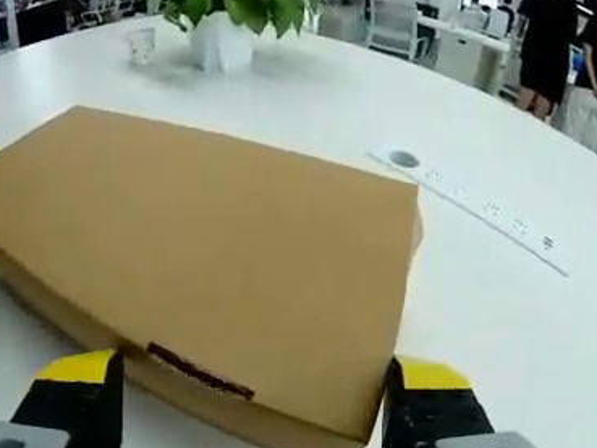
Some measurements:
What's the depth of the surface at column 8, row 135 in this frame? 383 millimetres
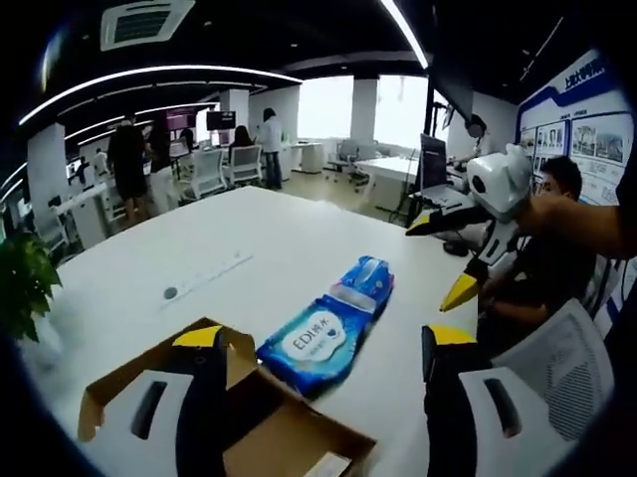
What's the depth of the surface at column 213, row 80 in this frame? 3818 millimetres
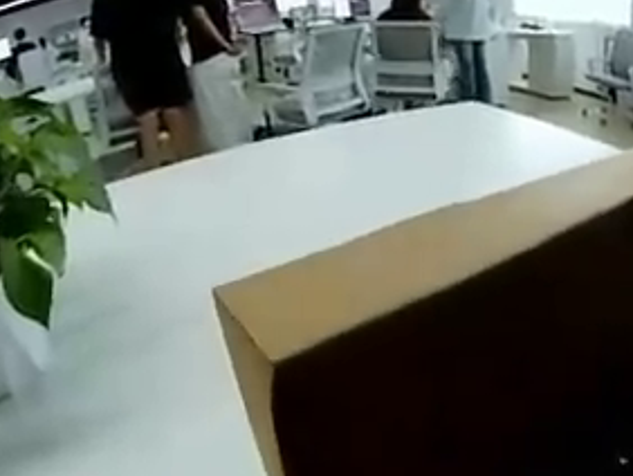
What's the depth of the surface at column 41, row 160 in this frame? 405 millimetres
